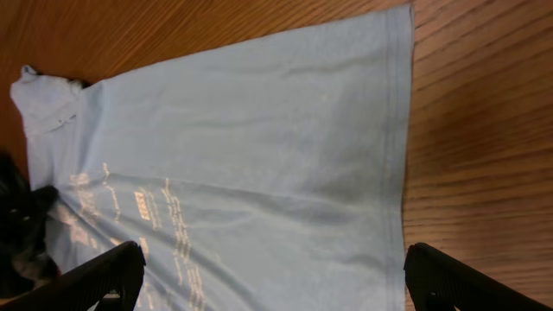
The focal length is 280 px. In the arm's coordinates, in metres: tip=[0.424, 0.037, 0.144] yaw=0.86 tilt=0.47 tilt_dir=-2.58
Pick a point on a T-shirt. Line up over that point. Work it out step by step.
T-shirt: at (221, 156)
Where the gripper would land: (358, 148)
Gap right in the picture ≈ -0.137 m
Gap up in the picture ≈ -0.027 m
Picture right, in the arm's axes = (cos(yaw), sin(yaw)) = (cos(0.86), sin(0.86)) = (0.652, 0.758)
Picture up, in the arm's axes = (-sin(yaw), cos(yaw)) = (-0.758, 0.652)
Move = gap right · picture right + gap up · picture up = -0.137 · (0.652, 0.758) + (-0.027) · (-0.758, 0.652) = (-0.069, -0.121) m
New position = tip + move = (0.424, 0.037) + (-0.069, -0.121) = (0.355, -0.084) m
Length of the move = √((-0.069)² + (-0.121)²) = 0.139 m
Lined up before moving (within 0.02 m)? 0.139 ≥ 0.02, so no
